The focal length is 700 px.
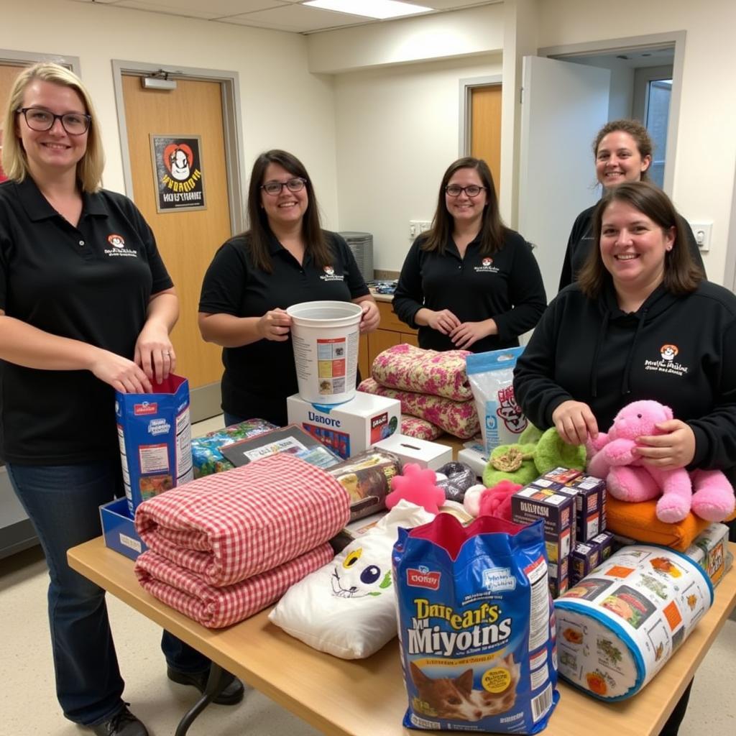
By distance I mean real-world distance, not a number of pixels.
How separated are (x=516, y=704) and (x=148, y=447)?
0.86 m

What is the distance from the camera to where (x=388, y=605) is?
1137 mm

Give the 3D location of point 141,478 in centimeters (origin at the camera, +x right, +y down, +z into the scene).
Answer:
(-47, 23, 143)

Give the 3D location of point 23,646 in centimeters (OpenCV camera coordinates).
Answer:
(-120, 97, 242)

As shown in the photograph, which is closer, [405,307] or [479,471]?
[479,471]

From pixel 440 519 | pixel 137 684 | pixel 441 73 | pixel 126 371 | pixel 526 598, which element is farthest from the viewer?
pixel 441 73

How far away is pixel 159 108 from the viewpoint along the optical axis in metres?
4.07

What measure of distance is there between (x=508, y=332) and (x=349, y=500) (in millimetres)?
1153

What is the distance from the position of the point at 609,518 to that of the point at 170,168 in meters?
3.67

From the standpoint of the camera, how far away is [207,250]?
4508mm

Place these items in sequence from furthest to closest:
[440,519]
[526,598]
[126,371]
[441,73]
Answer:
[441,73], [126,371], [440,519], [526,598]

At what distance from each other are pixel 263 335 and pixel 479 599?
1.13m

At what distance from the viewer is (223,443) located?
1702 millimetres

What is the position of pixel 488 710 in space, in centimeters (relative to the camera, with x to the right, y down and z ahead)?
(16, 46, 93)

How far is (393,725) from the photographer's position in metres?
1.00

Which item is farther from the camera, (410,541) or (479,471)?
(479,471)

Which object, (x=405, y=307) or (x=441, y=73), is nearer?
(x=405, y=307)

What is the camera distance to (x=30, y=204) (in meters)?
1.53

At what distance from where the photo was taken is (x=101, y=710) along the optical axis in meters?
1.87

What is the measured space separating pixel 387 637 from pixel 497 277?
1.52m

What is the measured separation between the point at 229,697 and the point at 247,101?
11.7 feet

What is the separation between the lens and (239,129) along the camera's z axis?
4.39m

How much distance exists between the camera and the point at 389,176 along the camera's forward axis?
485cm
